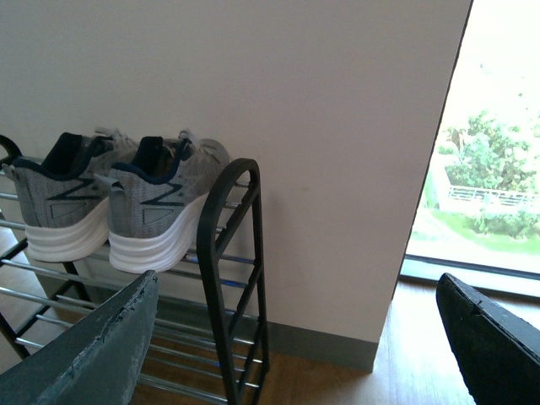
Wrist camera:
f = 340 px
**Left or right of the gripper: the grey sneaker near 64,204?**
left

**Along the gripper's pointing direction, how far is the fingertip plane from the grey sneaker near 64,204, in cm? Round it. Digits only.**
25

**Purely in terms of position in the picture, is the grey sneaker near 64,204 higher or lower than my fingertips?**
higher

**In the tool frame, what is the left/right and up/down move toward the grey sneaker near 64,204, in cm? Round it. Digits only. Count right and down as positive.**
[-24, 12]

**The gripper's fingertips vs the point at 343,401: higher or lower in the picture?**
higher

